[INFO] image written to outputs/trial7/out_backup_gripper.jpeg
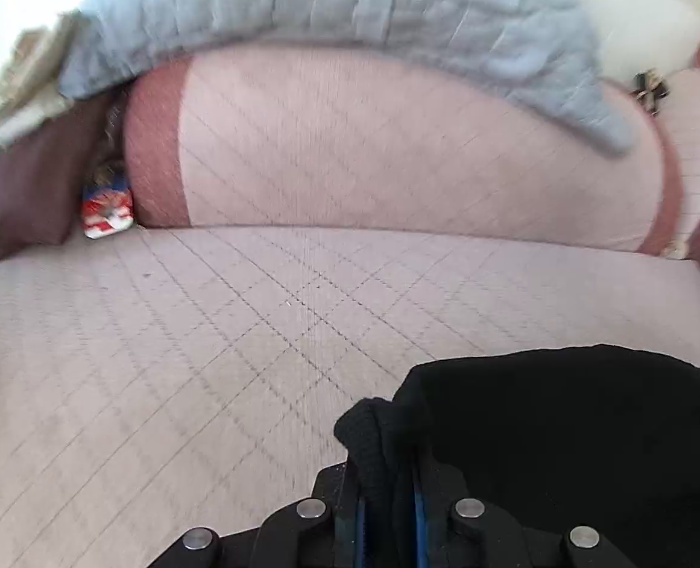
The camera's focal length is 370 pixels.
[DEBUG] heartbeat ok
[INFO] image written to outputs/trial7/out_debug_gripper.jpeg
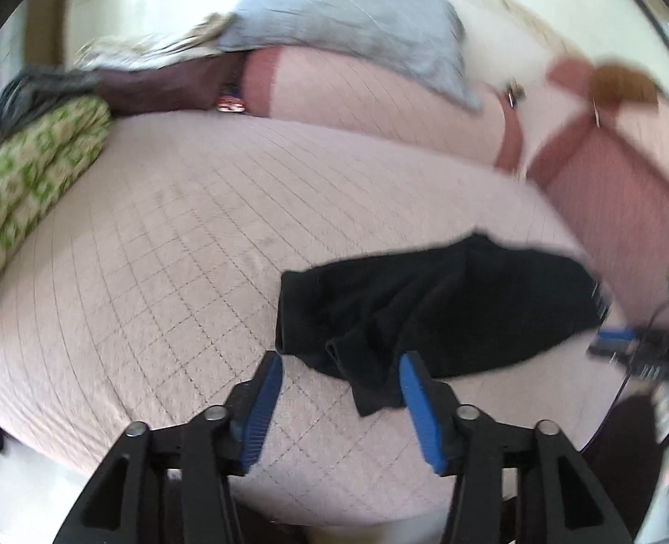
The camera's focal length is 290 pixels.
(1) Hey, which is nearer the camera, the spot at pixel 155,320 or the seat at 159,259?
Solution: the spot at pixel 155,320
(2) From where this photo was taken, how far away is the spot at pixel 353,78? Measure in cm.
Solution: ~56.8 centimeters
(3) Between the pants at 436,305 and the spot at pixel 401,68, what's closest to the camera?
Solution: the pants at 436,305
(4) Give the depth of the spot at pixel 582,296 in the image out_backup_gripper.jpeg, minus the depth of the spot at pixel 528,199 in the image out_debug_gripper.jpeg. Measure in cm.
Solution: -25.8 centimeters
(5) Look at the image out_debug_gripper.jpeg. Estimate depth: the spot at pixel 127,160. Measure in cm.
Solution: ~37.6 centimeters
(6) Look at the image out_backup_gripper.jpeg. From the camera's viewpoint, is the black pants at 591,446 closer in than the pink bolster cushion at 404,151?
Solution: yep
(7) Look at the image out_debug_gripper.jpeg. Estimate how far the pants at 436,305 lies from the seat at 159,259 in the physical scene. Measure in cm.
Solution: ~29.0 centimeters
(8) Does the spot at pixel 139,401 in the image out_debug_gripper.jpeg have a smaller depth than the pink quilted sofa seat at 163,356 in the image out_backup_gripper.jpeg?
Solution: yep
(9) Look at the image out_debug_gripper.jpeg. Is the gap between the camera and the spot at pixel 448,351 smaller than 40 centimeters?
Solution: yep
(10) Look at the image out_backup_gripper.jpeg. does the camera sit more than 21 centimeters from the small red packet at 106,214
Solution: yep
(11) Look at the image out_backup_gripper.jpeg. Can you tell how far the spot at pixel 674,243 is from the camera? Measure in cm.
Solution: ~46.9 centimeters
